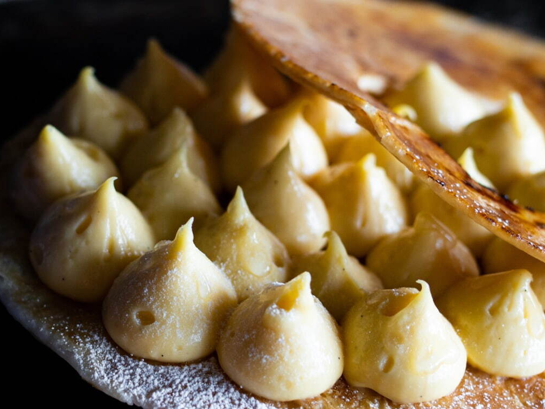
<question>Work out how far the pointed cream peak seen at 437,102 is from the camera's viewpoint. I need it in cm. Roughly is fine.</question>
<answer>The pointed cream peak seen at 437,102 has a depth from the camera of 35 cm.</answer>
